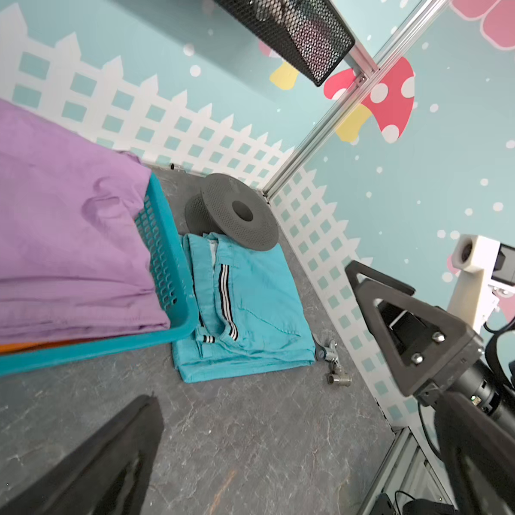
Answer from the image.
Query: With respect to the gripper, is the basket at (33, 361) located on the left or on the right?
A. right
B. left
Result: B
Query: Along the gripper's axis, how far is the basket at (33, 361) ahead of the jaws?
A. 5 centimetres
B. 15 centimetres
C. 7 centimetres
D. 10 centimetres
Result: D
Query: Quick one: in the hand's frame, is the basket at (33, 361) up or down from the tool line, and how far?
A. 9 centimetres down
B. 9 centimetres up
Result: A
